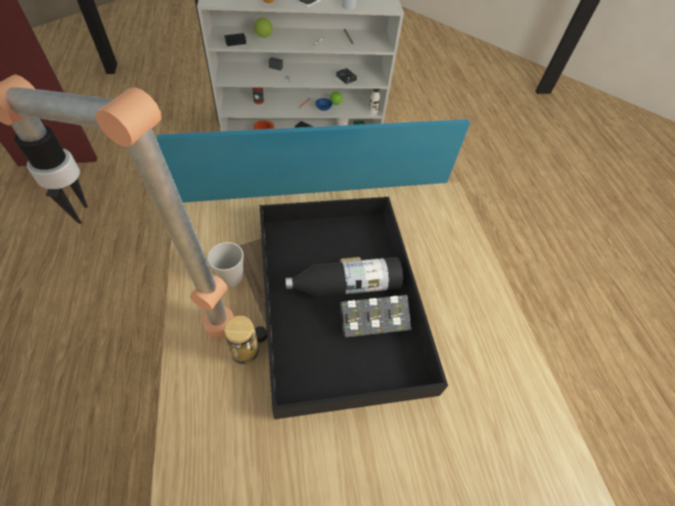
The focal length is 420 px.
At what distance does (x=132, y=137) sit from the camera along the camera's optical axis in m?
0.579

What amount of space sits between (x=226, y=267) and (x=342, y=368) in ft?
1.426

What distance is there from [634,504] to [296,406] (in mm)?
1444

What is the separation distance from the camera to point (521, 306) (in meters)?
1.985

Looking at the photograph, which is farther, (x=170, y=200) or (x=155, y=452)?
(x=155, y=452)

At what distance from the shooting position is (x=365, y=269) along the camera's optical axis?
1.111m

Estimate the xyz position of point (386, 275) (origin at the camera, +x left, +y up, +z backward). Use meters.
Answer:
(-0.130, -0.060, -1.114)

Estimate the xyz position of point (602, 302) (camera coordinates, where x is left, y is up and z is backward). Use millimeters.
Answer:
(-1294, -241, -2032)

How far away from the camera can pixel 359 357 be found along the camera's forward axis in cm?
105.6

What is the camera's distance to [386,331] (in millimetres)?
1066

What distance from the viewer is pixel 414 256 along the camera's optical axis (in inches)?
49.65

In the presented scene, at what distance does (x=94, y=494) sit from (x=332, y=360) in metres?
1.057

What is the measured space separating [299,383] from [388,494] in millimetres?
306

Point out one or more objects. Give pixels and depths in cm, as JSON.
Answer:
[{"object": "jar", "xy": [241, 339], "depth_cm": 92.1}, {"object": "box", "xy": [375, 315], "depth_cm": 106.7}, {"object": "bottle", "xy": [348, 277], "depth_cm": 109.9}, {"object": "cup", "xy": [227, 260], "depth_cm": 116.1}]

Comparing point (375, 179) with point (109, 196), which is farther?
point (109, 196)

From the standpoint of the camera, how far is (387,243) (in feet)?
4.203

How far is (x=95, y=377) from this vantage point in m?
1.653

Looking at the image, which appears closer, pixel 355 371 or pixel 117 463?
pixel 355 371
